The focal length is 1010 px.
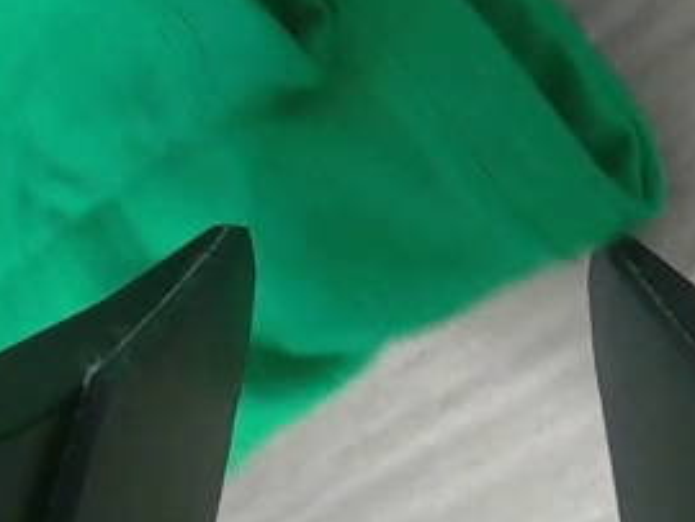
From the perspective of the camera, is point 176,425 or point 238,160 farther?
point 238,160

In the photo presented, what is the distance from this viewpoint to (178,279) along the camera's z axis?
12.4 centimetres

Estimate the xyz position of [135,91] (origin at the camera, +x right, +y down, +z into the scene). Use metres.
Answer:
(-0.032, -0.026, 0.152)

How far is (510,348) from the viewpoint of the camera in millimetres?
167

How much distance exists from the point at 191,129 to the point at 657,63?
0.068 m

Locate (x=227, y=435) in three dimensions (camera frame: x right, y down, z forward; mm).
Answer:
(-16, 23, 140)

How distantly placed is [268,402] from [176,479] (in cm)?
6.3

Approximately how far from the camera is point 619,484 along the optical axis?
0.130m

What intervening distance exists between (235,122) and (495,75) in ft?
0.133

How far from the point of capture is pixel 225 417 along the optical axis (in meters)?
0.140

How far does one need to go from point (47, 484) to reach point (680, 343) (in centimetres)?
6.0

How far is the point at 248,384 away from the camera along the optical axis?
0.175 metres

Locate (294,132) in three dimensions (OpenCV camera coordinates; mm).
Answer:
(-8, -19, 148)

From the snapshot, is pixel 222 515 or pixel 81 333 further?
pixel 222 515

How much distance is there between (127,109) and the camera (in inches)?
6.05

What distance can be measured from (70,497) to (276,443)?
0.116 meters

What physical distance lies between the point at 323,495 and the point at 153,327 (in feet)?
0.337

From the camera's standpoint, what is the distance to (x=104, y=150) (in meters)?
0.159

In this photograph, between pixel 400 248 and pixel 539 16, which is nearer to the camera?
pixel 539 16

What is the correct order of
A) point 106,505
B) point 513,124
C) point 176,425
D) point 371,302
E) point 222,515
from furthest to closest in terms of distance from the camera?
1. point 222,515
2. point 371,302
3. point 513,124
4. point 176,425
5. point 106,505

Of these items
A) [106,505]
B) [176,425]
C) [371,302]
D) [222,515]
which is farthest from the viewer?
[222,515]

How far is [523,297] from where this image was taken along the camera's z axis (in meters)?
0.161

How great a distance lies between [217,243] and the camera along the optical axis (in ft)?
0.456
